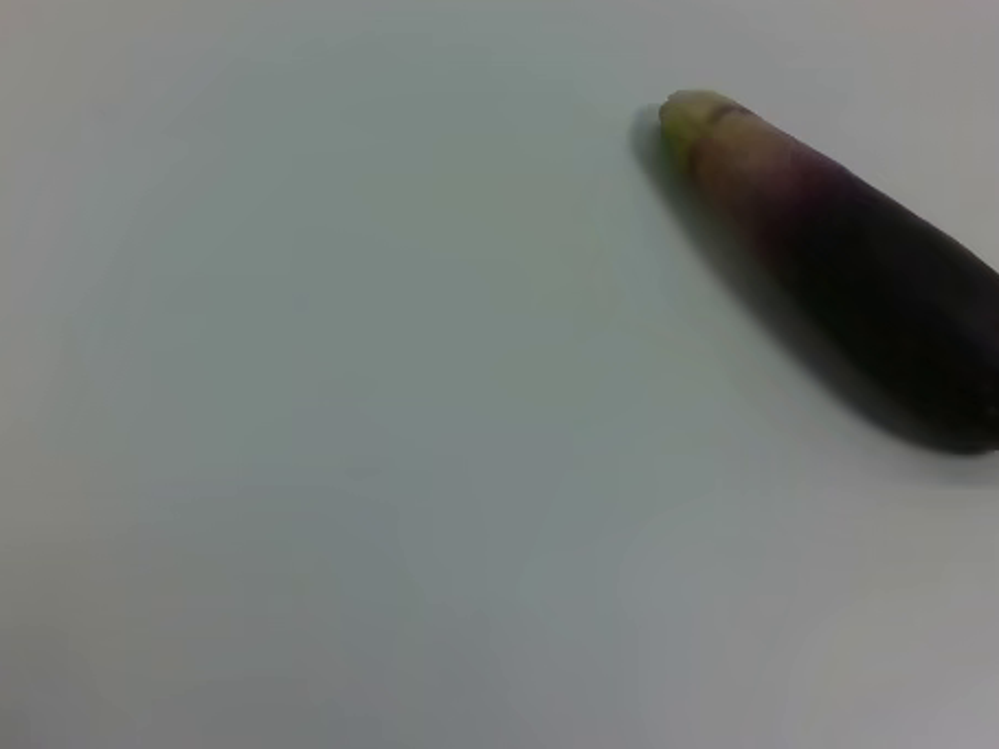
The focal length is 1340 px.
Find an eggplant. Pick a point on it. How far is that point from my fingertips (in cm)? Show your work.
Where the fingertips would meet: pixel (480, 593), depth ≈ 12.0 cm
Eggplant: pixel (872, 277), depth ≈ 39.2 cm
Forward = object depth - fingertip depth = 39.2 - 12.0 = 27.2 cm
Right of the fingertips ≈ 12.3 cm
Down from the fingertips ≈ -2.9 cm
Straight-line distance = sqrt(forward^2 + right^2 + down^2) = sqrt(27.2^2 + 12.3^2 + (-2.9)^2) = 30.0 cm
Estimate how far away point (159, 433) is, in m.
0.389
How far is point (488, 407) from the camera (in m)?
0.398
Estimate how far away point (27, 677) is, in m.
0.350
